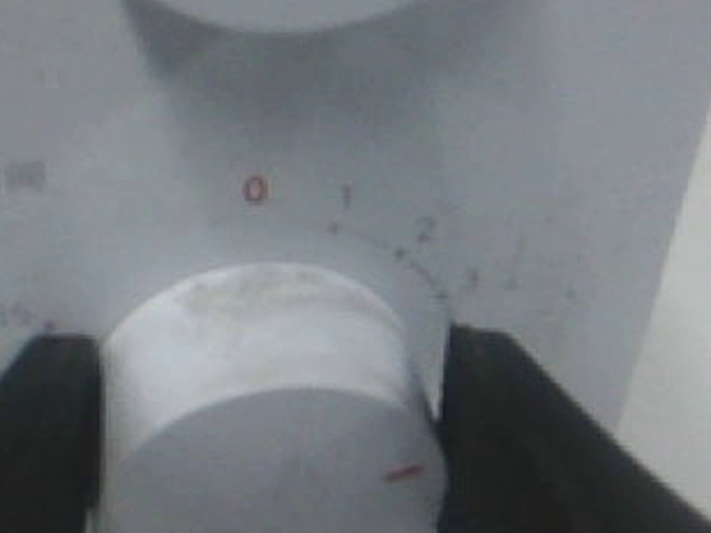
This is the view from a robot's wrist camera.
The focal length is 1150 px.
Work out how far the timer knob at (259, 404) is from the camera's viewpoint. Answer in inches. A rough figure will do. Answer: 4 in
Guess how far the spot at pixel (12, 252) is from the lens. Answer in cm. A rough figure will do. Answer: 11 cm
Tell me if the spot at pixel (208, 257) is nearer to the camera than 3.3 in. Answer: no
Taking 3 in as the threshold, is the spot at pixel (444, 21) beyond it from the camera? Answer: yes
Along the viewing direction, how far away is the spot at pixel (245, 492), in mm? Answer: 118 mm
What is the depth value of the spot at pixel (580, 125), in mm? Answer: 119 mm
